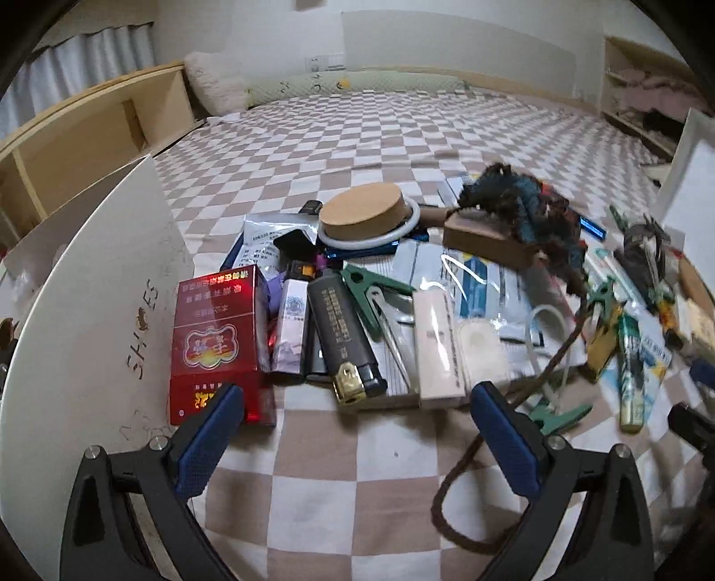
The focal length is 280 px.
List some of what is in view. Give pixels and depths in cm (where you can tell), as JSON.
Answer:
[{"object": "white shoebox", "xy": [98, 313]}, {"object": "black lighter", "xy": [344, 335], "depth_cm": 14.0}]

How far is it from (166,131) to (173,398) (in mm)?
1121

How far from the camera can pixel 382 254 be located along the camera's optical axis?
0.187m

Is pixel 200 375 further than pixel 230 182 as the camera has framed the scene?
No

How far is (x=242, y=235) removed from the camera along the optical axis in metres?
0.228

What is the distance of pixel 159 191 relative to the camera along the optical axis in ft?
0.521

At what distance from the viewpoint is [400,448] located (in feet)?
0.391

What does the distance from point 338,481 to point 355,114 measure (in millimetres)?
726

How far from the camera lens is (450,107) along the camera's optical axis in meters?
0.603

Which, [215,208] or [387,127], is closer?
[215,208]

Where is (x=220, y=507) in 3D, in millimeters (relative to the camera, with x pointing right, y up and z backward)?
(-68, -101, -99)

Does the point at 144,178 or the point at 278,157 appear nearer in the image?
the point at 144,178

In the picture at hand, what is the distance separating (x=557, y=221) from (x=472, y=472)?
0.139 meters

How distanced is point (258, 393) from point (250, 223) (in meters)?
0.161

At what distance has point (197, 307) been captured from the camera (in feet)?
0.456

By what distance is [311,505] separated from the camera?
10.1cm

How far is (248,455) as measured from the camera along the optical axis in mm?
118

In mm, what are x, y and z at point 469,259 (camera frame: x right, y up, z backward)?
(73, 30, -161)
